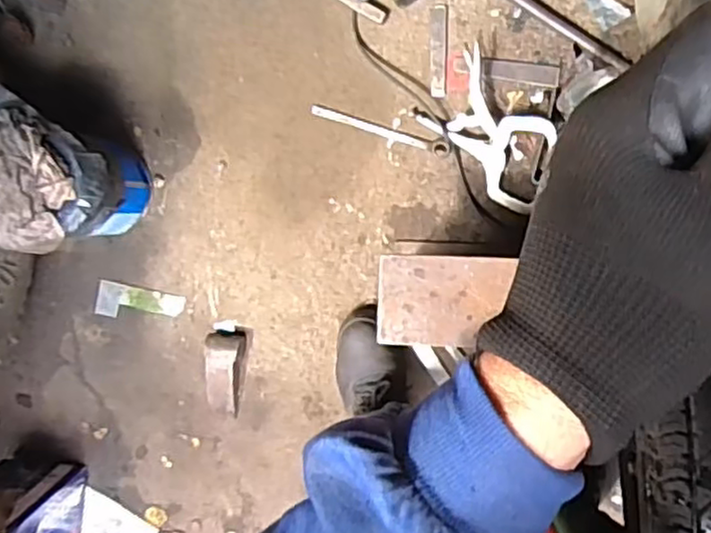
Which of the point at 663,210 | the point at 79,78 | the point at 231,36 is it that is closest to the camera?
the point at 663,210

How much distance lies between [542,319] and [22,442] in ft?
4.588

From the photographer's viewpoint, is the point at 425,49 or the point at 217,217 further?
the point at 217,217

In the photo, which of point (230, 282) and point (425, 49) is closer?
point (425, 49)

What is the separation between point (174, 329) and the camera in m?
1.312

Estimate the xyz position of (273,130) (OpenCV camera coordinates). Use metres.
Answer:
(-0.136, -0.239, 1.243)

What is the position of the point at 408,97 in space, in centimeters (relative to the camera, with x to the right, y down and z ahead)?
(9.5, -29.1, 117.6)

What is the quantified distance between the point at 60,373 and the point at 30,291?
0.157 metres

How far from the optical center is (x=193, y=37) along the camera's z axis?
4.154 feet

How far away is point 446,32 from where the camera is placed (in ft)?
3.766

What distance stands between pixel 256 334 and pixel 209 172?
29.9cm

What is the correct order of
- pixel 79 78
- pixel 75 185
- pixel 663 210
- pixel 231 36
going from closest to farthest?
pixel 663 210 → pixel 75 185 → pixel 231 36 → pixel 79 78

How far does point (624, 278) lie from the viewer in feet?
0.622

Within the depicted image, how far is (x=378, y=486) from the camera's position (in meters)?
0.214

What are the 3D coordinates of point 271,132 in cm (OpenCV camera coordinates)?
(-13.9, -23.6, 124.5)

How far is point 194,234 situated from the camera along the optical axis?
1.292 metres

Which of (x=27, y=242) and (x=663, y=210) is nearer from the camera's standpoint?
(x=663, y=210)

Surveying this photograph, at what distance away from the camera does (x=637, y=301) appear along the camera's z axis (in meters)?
0.189

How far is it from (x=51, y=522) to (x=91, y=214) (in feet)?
1.828

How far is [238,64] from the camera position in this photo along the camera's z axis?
125.1cm

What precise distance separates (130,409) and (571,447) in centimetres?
125.1

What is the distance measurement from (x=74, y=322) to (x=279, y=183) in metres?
0.449

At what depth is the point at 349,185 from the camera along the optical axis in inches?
48.06
